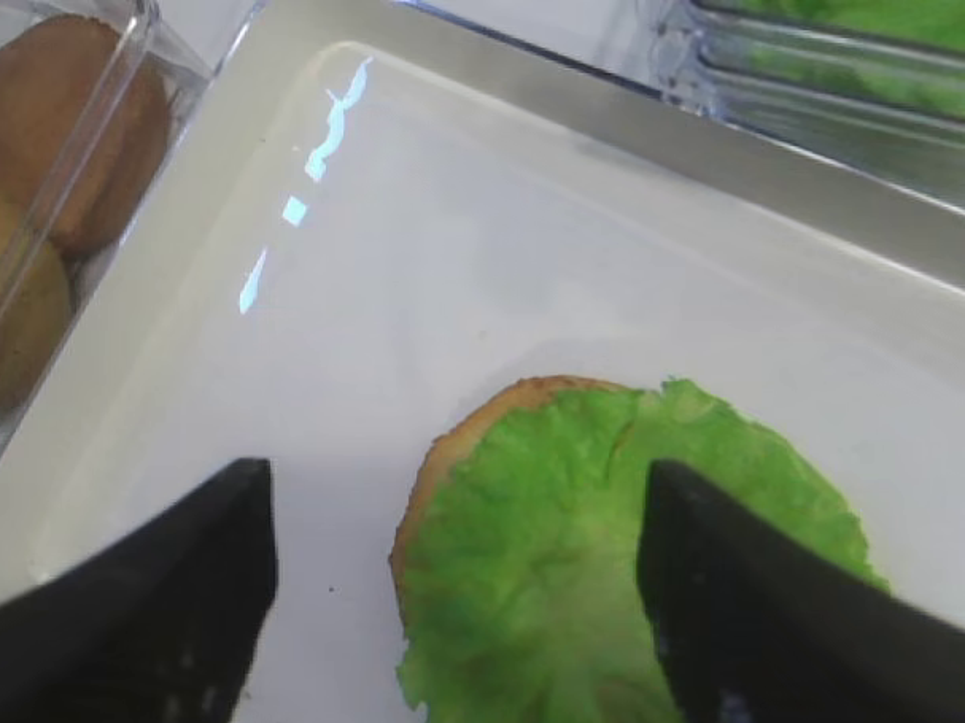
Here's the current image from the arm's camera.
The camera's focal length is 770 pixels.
Measured sideways from the fingers, the position of the container @ column 2, row 348 is 158 mm left.
The along-axis distance from the fingertips to the container @ column 2, row 348 works out to 151 mm.
